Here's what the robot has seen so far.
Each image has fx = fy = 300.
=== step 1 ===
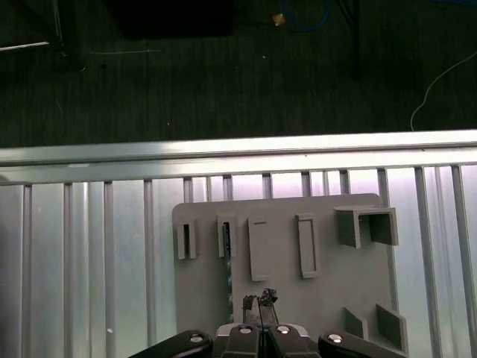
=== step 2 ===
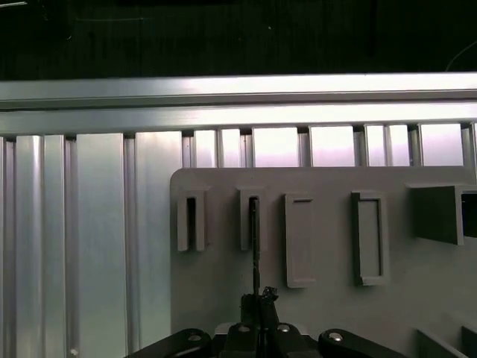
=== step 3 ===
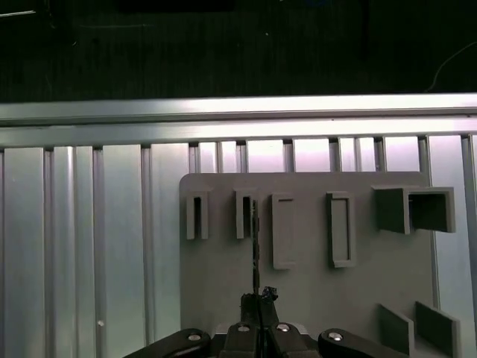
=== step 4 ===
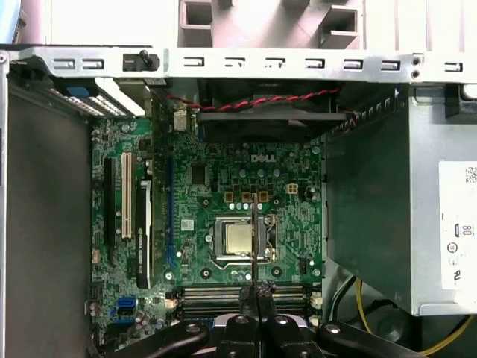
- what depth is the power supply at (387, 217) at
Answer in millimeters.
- 205 millimetres.
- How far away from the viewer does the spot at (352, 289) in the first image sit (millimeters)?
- 286 millimetres.
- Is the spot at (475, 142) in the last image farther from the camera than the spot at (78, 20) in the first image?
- No.
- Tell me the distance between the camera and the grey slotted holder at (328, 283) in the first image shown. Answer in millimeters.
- 285 millimetres.
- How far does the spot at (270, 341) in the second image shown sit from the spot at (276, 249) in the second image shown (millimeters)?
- 86 millimetres.
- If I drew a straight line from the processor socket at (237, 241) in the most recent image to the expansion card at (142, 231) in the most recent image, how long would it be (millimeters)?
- 105 millimetres.
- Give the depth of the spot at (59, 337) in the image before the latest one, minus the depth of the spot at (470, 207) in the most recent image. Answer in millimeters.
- 52 millimetres.
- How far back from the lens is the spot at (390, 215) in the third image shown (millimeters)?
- 220 millimetres.
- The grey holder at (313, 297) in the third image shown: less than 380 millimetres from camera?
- Yes.
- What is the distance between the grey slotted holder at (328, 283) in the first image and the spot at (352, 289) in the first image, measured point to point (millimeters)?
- 24 millimetres.
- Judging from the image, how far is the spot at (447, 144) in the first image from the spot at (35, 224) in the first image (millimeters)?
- 430 millimetres.
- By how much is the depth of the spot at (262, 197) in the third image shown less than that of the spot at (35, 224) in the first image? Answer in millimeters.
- 51 millimetres.
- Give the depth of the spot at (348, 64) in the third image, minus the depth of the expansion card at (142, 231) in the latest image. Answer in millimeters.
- 850 millimetres.
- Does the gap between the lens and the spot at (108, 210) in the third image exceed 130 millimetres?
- Yes.
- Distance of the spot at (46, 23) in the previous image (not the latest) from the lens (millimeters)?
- 1053 millimetres.
